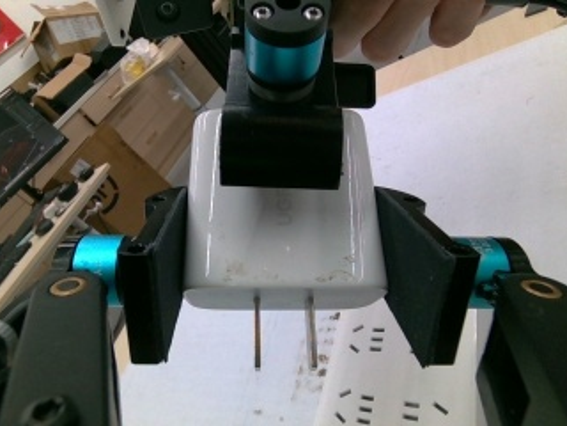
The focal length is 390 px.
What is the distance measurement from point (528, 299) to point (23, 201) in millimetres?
2445

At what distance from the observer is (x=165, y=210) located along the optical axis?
0.291ft

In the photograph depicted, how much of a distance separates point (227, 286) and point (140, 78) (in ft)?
8.853

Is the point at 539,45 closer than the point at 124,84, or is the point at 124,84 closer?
the point at 539,45

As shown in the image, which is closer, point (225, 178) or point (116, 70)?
point (225, 178)

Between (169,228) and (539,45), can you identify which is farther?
(539,45)

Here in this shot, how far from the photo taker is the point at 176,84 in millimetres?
2873

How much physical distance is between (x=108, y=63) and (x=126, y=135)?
1.959 ft

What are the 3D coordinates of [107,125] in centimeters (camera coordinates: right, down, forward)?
(-118.5, -58.9, 247.2)

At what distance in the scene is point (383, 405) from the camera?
0.215 meters

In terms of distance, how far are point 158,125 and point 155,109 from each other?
12.2 centimetres

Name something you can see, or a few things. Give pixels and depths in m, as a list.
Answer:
- white two-prong charger [282, 231]: 0.095 m

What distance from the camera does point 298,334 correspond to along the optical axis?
0.318 metres

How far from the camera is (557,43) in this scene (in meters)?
0.376

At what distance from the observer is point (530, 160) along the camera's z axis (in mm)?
306

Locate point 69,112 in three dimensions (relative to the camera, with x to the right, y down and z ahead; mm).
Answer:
(-1365, -640, 2325)

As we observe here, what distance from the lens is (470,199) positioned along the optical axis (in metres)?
0.313

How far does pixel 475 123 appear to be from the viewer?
0.366 metres
